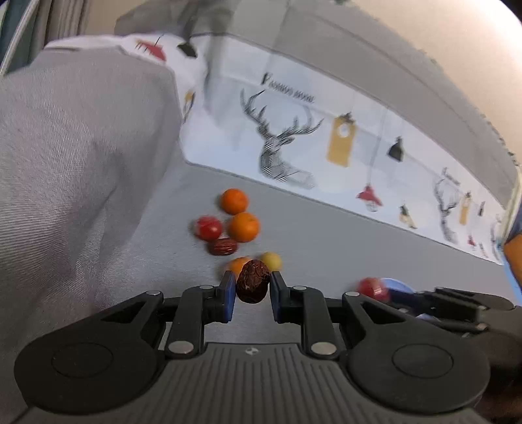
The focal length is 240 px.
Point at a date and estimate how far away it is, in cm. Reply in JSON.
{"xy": [253, 285], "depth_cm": 13.8}
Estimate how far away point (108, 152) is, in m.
0.153
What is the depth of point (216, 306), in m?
0.098
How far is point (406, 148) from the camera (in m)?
0.538
